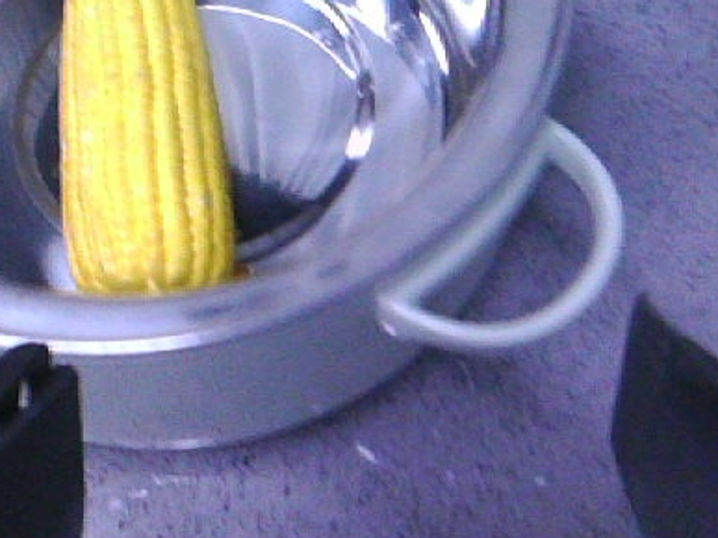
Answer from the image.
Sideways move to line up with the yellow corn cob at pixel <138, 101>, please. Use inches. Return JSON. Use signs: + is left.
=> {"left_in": 2.5}
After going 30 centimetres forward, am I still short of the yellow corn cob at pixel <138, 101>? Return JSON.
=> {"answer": false}
